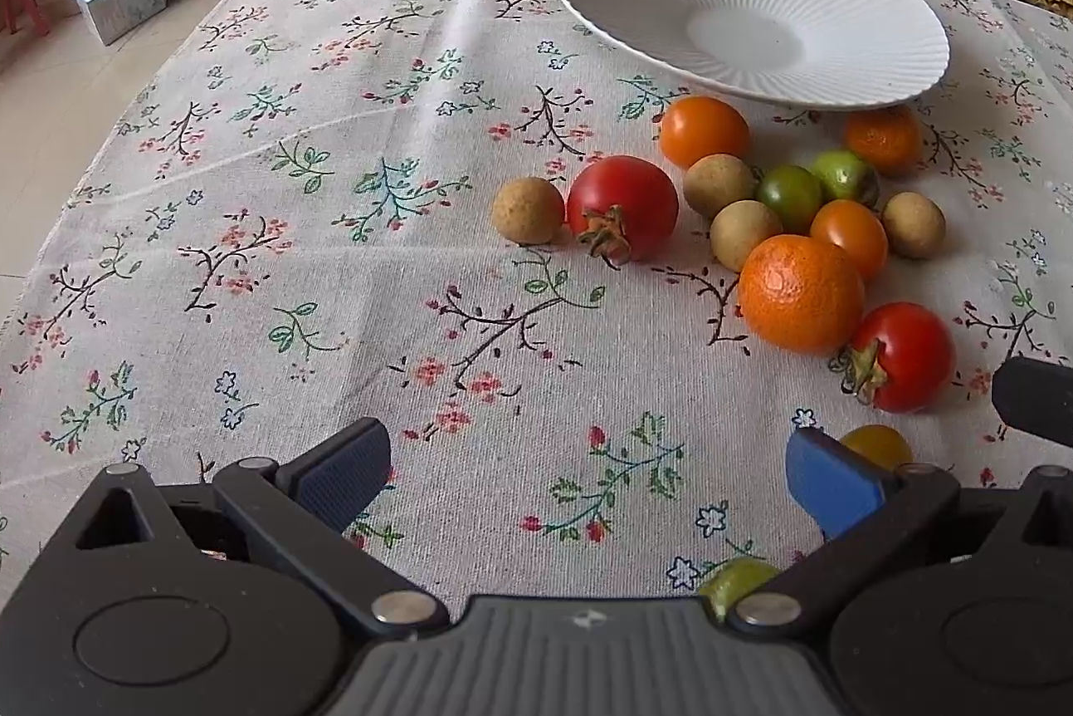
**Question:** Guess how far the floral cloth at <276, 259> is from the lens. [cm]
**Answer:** 22.2

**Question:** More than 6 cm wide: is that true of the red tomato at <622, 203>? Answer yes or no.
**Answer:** No.

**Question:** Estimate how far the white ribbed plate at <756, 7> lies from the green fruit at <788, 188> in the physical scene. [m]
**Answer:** 0.165

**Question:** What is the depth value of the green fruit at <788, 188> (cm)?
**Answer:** 22.3

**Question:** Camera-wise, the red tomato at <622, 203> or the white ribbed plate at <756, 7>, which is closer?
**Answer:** red tomato

